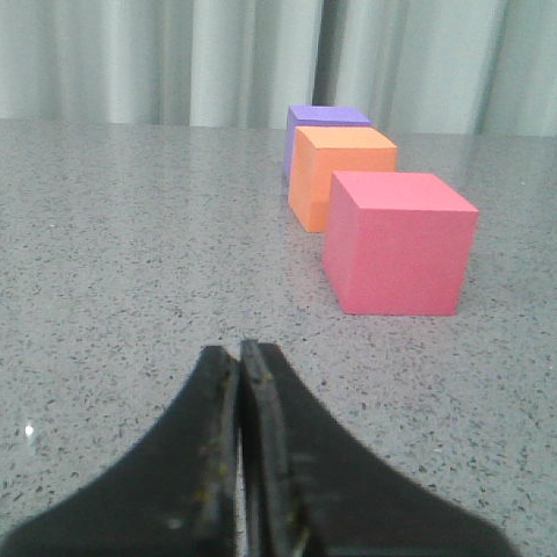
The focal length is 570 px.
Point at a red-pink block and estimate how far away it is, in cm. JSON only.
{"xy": [400, 226], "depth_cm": 28.3}
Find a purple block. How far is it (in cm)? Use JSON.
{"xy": [302, 115], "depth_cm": 48.2}
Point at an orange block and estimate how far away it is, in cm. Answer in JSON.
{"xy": [325, 150], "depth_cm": 38.0}
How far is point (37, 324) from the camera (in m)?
0.28
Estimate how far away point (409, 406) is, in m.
0.24
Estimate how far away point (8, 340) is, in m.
0.27
